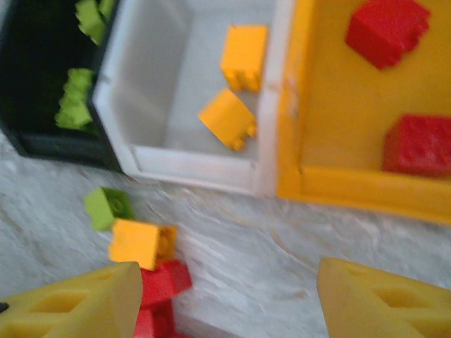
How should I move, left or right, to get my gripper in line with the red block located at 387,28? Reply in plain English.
To grasp the red block located at 387,28, the jaws have to slide right.

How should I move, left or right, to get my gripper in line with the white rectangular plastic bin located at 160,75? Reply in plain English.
To grasp the white rectangular plastic bin located at 160,75, the jaws have to slide left.

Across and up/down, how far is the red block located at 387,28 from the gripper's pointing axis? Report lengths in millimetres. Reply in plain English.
To line the gripper up with the red block located at 387,28 in its own frame, it should move 107 millimetres to the right and 79 millimetres up.

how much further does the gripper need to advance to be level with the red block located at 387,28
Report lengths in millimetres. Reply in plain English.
Projected onto the approach axis, the distance from the fingertips to the red block located at 387,28 comes to 134 millimetres.

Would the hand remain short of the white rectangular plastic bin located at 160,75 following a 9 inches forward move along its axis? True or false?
false

